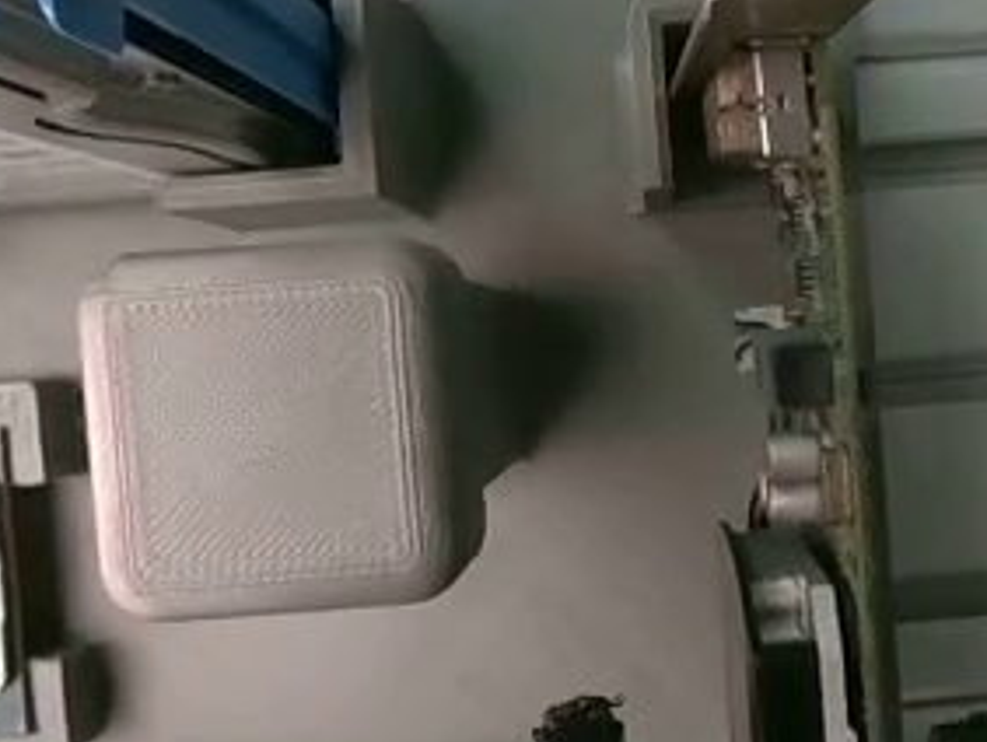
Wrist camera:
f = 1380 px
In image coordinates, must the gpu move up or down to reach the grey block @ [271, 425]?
up
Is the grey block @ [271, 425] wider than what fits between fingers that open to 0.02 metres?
yes
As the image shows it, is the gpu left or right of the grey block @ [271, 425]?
right
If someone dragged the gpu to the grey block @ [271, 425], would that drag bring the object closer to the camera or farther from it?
closer
